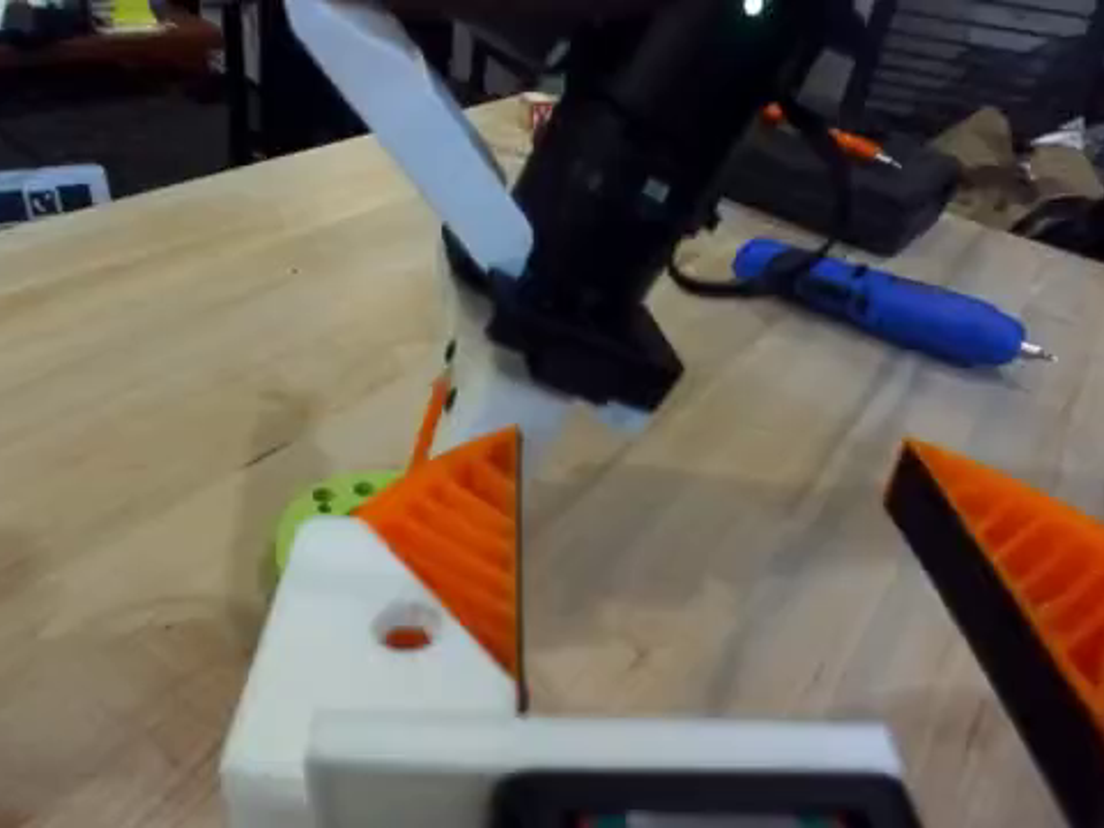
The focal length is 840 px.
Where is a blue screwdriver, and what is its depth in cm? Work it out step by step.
Location: (884, 304)
Edge pixels: (737, 259), (1051, 357)
Size in the image = sqrt((1051 - 737)^2 + (357 - 259)^2) = 329 px
True size ≈ 24.0 cm
Depth = focal length * true size / size in the image = 840 * 24.0 / 329 = 61.3 cm
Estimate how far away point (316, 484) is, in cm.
38.9
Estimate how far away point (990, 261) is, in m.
0.78
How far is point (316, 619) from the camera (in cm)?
11.1
